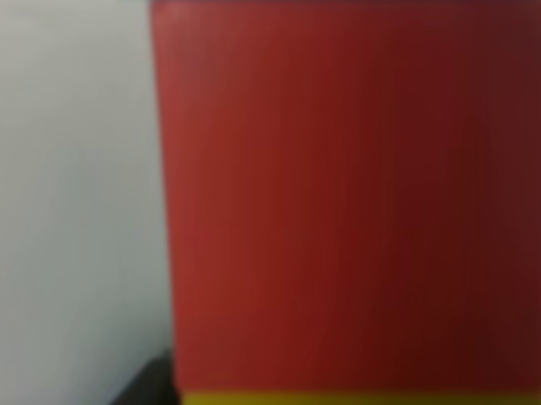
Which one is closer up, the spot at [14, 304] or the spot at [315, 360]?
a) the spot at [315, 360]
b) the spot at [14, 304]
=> a)
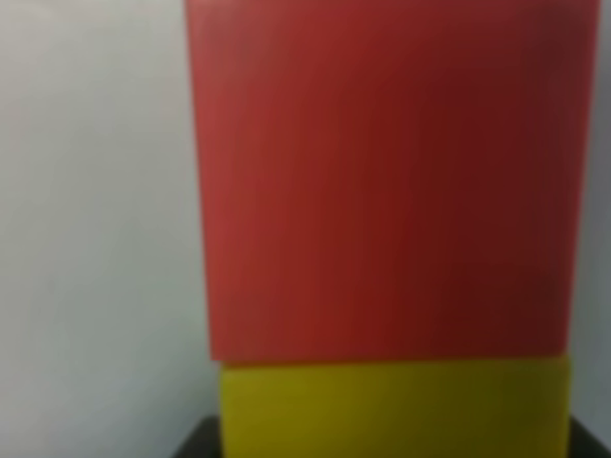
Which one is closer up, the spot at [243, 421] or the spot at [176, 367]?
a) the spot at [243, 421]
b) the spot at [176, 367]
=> a)
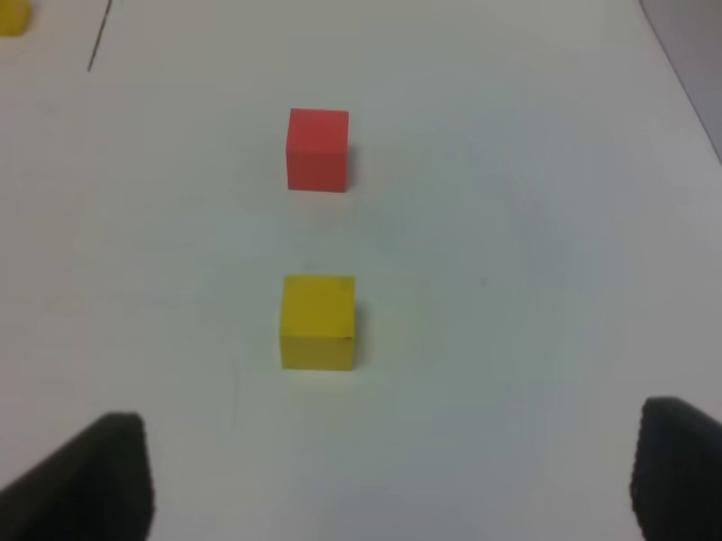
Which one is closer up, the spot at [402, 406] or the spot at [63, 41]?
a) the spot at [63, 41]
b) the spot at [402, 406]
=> b)
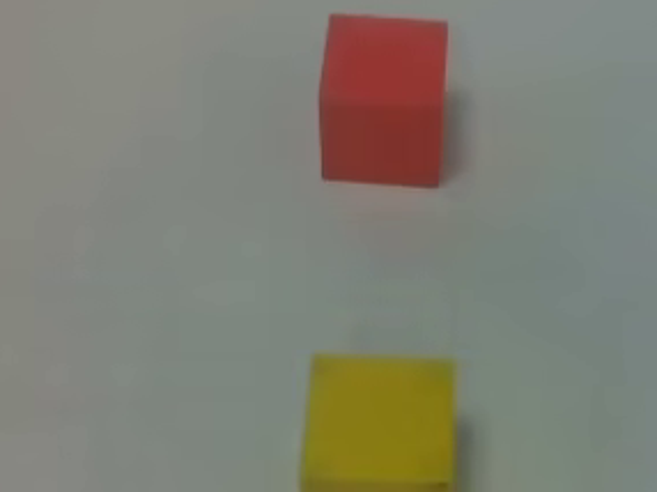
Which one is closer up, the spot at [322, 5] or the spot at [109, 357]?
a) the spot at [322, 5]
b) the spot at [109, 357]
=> b)
